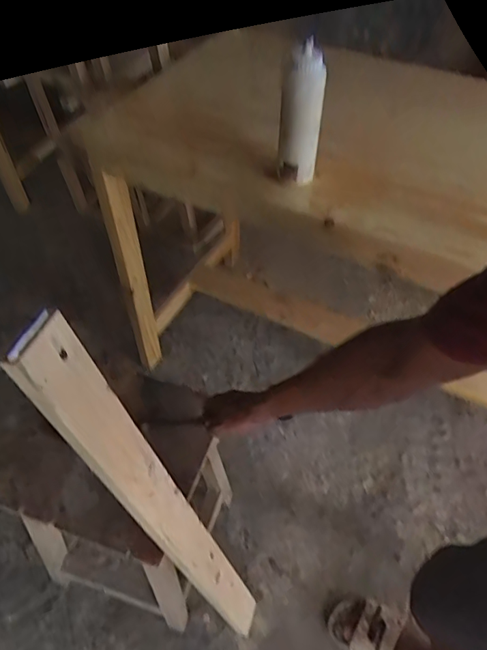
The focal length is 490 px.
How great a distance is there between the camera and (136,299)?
1.333 m

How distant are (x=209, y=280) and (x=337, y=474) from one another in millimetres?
718

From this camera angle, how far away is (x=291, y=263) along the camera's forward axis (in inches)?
68.84

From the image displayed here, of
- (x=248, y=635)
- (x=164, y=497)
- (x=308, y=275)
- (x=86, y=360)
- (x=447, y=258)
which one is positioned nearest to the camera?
(x=86, y=360)

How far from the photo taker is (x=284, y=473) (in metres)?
1.318

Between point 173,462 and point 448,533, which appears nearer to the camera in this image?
point 173,462

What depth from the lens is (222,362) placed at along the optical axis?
1526mm

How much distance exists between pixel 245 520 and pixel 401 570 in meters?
0.386

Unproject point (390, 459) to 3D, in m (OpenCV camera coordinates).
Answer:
(0.397, 0.362, 1.315)

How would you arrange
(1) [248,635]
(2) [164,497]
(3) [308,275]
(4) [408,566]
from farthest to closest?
(3) [308,275] → (4) [408,566] → (1) [248,635] → (2) [164,497]

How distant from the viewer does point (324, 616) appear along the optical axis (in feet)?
3.522

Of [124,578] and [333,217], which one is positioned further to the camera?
[124,578]

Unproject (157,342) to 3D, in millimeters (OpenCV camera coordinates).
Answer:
(-265, 54, 1507)

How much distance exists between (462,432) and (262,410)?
92.6cm

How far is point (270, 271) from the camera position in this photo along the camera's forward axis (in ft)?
5.780

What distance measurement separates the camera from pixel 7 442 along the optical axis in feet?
4.184

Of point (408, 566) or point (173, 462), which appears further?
point (408, 566)

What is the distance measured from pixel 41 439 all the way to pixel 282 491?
68.6 centimetres

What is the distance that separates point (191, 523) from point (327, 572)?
0.541 metres

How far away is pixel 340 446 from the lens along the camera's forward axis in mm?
1356

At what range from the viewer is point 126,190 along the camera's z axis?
1.186 metres

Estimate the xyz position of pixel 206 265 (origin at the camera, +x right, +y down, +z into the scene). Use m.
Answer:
(-0.121, -0.193, 1.579)

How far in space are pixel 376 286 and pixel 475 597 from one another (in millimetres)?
1294
